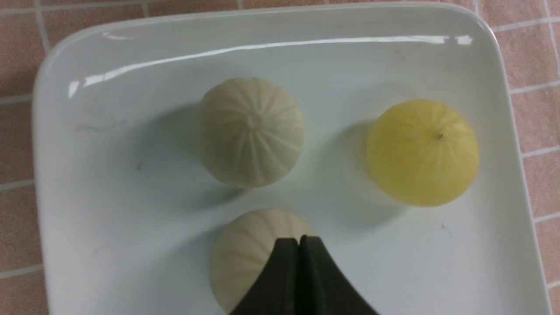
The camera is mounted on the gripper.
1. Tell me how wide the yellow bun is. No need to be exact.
0.05 metres
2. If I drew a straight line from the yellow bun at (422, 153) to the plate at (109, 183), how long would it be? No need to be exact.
0.15 metres
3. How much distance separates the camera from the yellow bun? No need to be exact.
0.18 metres
